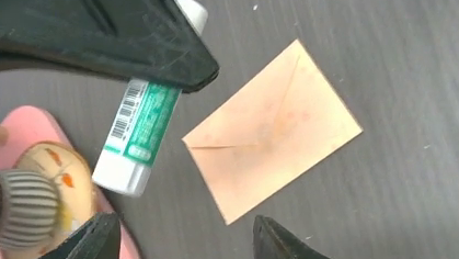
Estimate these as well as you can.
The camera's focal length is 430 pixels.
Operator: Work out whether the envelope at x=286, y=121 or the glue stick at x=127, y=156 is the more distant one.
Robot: envelope
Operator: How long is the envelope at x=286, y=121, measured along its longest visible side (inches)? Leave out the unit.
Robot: 6.3
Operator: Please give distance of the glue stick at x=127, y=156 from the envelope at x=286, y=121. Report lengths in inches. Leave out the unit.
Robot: 11.2
